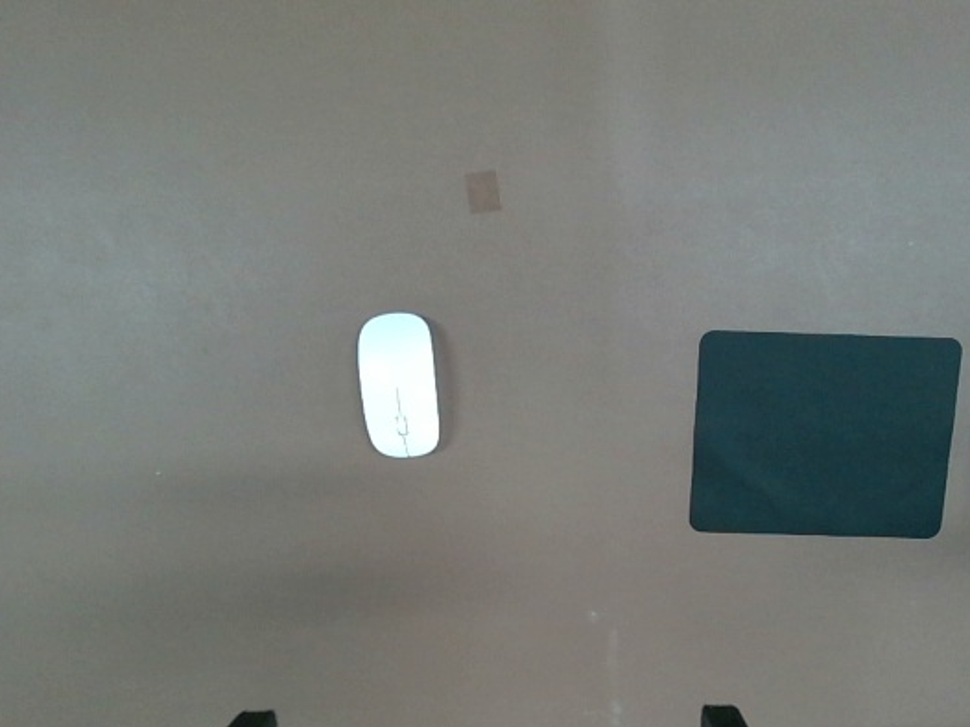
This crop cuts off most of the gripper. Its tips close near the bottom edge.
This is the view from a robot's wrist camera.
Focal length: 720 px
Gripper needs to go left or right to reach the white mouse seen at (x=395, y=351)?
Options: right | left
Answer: left
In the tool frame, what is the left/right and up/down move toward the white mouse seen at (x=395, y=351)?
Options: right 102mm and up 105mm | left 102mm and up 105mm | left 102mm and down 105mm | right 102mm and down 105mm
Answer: left 102mm and up 105mm
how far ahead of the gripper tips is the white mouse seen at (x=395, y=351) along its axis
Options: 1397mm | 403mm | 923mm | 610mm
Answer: 403mm
